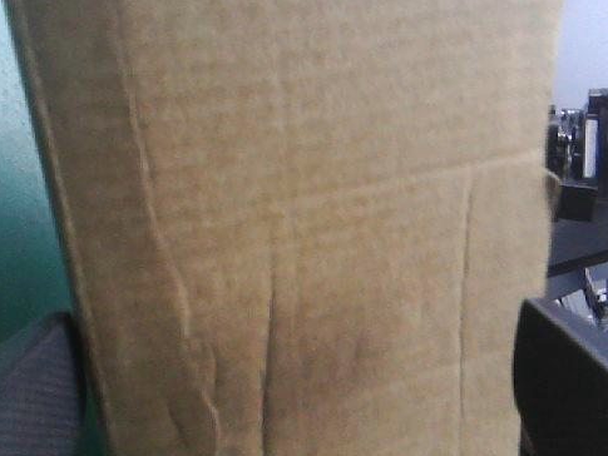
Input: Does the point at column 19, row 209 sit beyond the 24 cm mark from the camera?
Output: Yep
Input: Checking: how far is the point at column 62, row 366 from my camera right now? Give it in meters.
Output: 0.110 m
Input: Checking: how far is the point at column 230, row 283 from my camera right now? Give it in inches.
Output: 4.8 in
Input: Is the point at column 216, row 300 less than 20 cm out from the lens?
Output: Yep
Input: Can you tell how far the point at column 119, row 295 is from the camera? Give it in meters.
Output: 0.116 m
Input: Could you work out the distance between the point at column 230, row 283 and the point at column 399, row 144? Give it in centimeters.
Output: 4.5 cm
